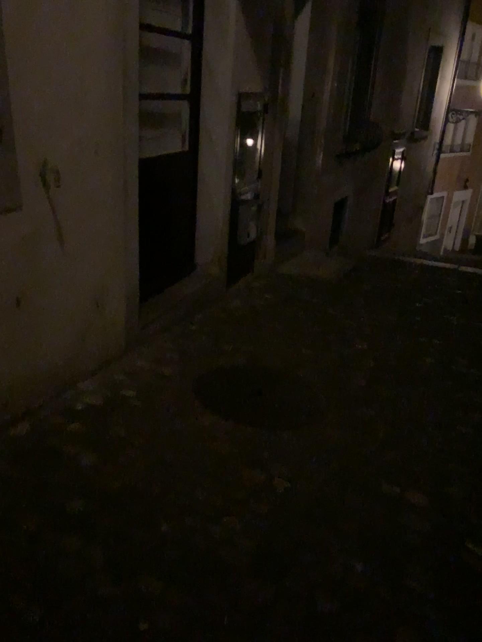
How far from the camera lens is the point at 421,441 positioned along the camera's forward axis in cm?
250

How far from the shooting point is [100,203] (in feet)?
8.29

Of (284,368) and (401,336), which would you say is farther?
(401,336)

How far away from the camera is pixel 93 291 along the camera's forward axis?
2.62 m

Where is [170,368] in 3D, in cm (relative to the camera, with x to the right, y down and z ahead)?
(-38, 30, 293)

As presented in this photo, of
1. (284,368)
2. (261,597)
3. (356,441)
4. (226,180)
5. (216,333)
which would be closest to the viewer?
(261,597)

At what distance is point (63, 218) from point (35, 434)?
914mm

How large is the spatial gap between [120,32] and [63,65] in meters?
0.46

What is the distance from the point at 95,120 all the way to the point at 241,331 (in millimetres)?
1732

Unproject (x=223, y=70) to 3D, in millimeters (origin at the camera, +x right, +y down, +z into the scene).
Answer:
(-114, -1673, 3639)

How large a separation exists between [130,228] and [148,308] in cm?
76

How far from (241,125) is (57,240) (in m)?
2.34

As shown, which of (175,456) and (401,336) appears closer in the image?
(175,456)

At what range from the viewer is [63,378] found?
253 cm

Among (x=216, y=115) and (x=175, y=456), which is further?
(x=216, y=115)

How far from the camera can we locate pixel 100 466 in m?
2.04

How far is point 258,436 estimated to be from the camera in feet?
7.84

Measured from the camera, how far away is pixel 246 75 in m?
3.93

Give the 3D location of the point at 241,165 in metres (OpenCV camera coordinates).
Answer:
(0.01, -1.20, 4.30)

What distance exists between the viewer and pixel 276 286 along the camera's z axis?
484cm

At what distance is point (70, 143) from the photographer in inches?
87.8

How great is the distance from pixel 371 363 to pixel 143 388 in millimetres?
1491

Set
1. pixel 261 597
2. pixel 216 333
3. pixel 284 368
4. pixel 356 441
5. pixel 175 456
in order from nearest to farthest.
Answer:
1. pixel 261 597
2. pixel 175 456
3. pixel 356 441
4. pixel 284 368
5. pixel 216 333
